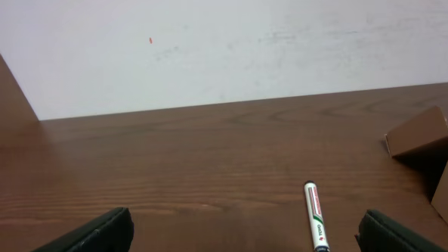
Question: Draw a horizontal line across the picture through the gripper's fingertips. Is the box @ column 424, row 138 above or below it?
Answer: The box @ column 424, row 138 appears above the gripper's fingertips in the picture.

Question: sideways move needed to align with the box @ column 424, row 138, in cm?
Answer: From here, 22.0 centimetres to the right.

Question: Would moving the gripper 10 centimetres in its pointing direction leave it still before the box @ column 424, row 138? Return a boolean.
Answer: True

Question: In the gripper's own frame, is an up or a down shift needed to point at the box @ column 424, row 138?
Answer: Move the gripper down.

